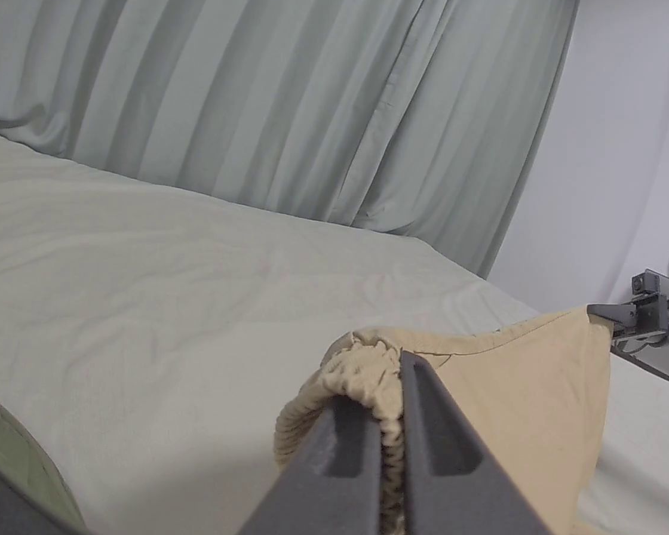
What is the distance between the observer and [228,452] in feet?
0.934

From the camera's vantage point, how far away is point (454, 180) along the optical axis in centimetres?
158.6

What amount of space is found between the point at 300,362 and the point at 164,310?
206 mm

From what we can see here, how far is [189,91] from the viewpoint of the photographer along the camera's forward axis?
0.829m

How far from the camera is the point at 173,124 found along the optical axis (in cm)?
86.5

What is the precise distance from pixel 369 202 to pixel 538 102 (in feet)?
4.858

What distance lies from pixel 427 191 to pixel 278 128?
33.09 inches

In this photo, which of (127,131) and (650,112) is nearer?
(127,131)

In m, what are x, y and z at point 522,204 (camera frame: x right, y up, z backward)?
(1.316, 0.400, -1.888)

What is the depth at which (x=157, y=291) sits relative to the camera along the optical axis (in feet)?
1.512

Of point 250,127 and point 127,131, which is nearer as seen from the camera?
point 127,131

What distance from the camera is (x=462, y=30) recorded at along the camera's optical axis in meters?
1.093

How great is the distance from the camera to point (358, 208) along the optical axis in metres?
1.351

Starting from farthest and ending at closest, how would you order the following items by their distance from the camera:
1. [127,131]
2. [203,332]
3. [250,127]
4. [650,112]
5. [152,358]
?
1. [650,112]
2. [250,127]
3. [127,131]
4. [203,332]
5. [152,358]

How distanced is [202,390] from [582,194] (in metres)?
2.220

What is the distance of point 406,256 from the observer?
48.17 inches

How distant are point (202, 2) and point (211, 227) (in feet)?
2.198

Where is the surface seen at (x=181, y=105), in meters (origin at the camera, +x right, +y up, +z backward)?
(-0.499, 0.475, -0.844)

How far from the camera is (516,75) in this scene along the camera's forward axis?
4.647ft

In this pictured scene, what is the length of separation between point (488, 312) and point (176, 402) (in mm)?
876

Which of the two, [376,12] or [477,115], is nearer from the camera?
[376,12]

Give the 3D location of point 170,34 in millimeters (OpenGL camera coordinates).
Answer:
(-523, 652, -710)

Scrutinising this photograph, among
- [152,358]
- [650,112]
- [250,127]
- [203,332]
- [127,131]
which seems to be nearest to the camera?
[152,358]
